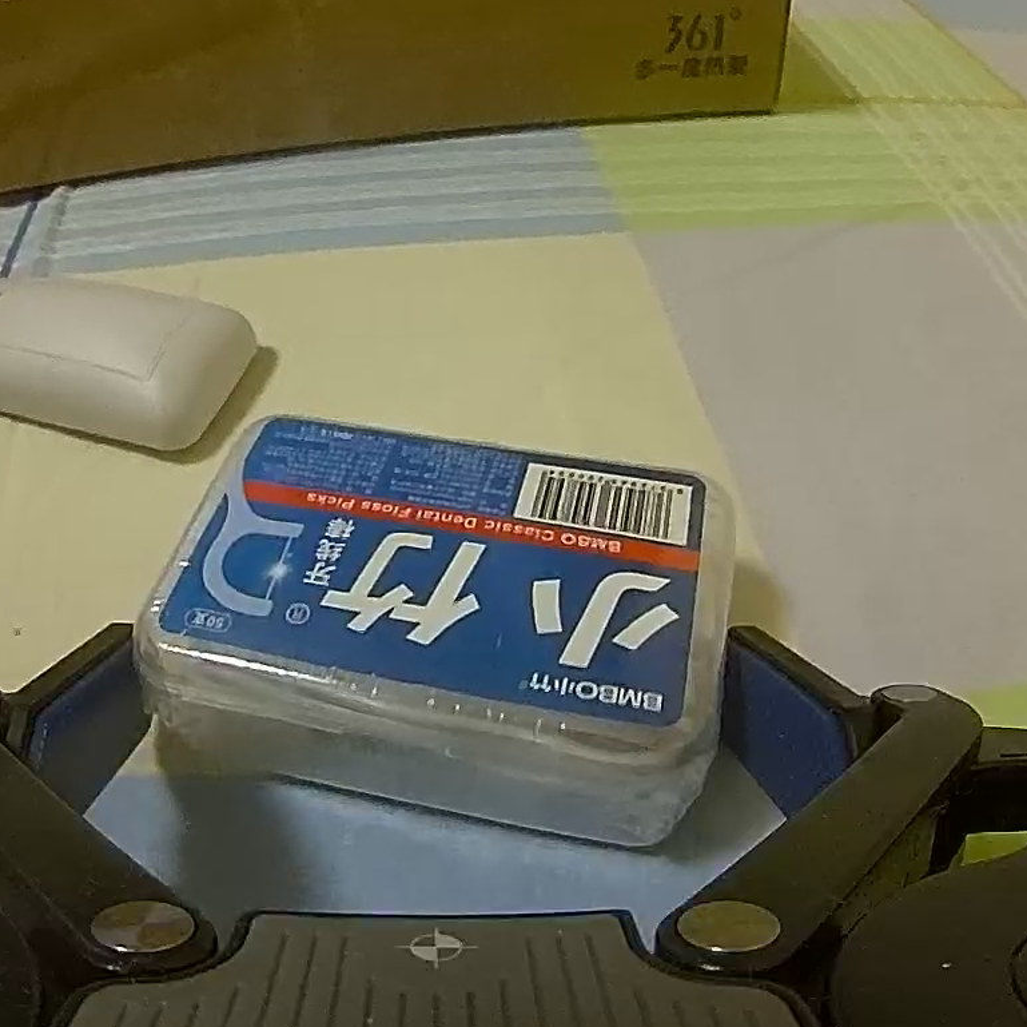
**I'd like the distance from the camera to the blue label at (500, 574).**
About 12.7 centimeters.

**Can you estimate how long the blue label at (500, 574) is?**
About 6.7 centimeters.

